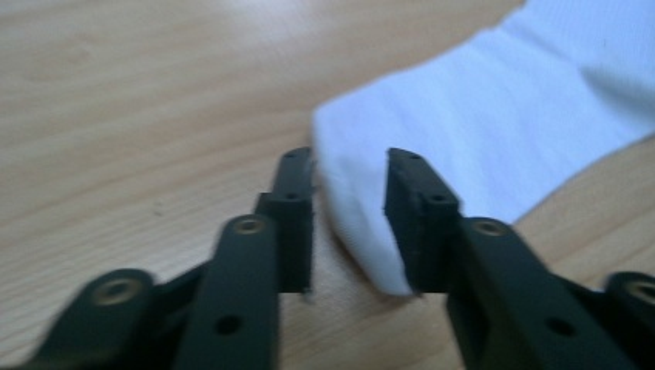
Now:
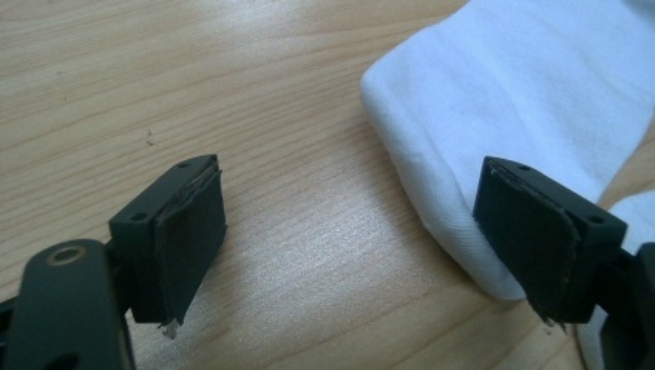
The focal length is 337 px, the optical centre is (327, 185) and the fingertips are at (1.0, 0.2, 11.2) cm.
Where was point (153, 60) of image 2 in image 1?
[164, 129]
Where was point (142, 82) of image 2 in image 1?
[153, 151]
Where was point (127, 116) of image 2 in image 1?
[138, 185]
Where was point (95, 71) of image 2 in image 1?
[110, 137]
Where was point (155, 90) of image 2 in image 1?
[164, 159]
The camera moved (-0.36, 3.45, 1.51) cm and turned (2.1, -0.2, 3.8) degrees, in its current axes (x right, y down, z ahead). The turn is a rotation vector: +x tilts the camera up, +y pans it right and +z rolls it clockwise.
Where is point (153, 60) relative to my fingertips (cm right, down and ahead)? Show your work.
Same point in image 1: (164, 129)
Lens distortion: small
Without the rotation = (164, 129) rotated by (-2.1, 0.2, -3.8) degrees = (163, 152)
Disparity in y = 152 - 60 = 92 px
Pixels from centre = 152 - 185 = -33 px
Depth = (focal length * move down - pixels from centre * move ahead) / disparity = (337 * 3.45 - (-33) * 1.51) / 92 = (1162.65 - (-49.83)) / 92 = 1212.48 / 92 = 13.2 cm
Right of the camera = (x - centre x) * depth / focal length = (153 - 327) * 13.2 / 337 = -6.8 cm
Down from the camera = (y - centre y) * depth / focal length = (60 - 185) * 13.2 / 337 = -4.9 cm
From the fingertips = (right, down, depth) - fingertips = (-6.8, -4.9, 13.2) - (1.0, 0.2, 11.2) = (-7.8, -5.1, 2.0) cm
Between the fingers? no
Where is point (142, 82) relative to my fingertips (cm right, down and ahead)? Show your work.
Same point in image 1: (153, 151)
Lens distortion: small
Without the rotation = (153, 151) rotated by (-2.1, 0.2, -3.8) degrees = (153, 175)
Disparity in y = 175 - 82 = 93 px
Pixels from centre = 175 - 185 = -10 px
Depth = (focal length * move down - pixels from centre * move ahead) / disparity = (337 * 3.45 - (-10) * 1.51) / 93 = (1162.65 - (-15.1)) / 93 = 1177.75 / 93 = 12.7 cm
Right of the camera = (x - centre x) * depth / focal length = (142 - 327) * 12.7 / 337 = -7.0 cm
Down from the camera = (y - centre y) * depth / focal length = (82 - 185) * 12.7 / 337 = -3.9 cm
From the fingertips = (right, down, depth) - fingertips = (-7.0, -3.9, 12.7) - (1.0, 0.2, 11.2) = (-8.0, -4.1, 1.5) cm
Between the fingers? no
